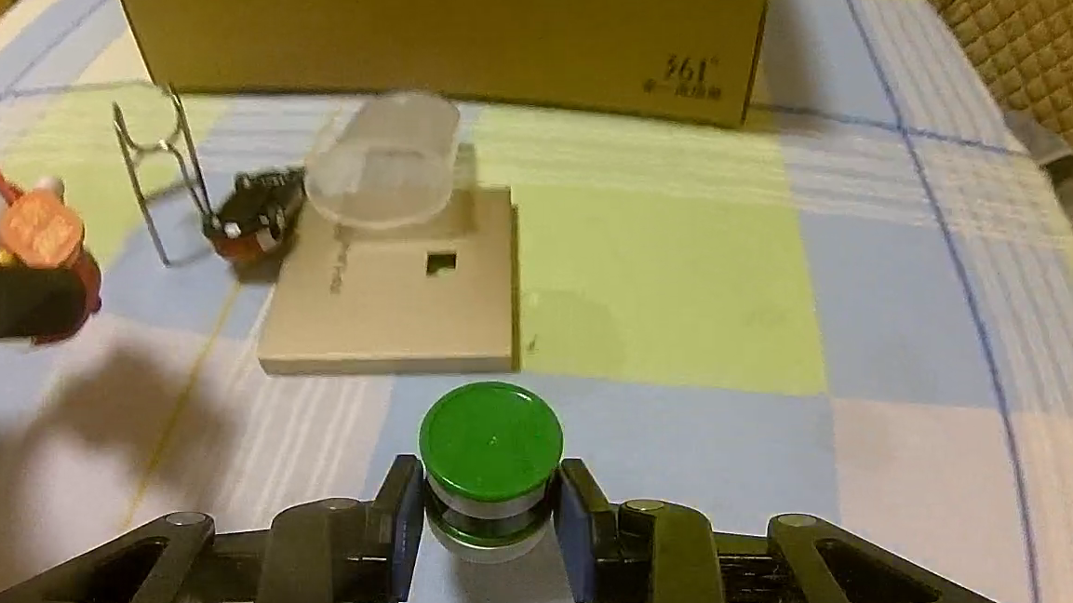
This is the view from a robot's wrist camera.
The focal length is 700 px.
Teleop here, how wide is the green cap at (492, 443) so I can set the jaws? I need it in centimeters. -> 2.6 cm
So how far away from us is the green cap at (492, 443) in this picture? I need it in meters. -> 0.127 m
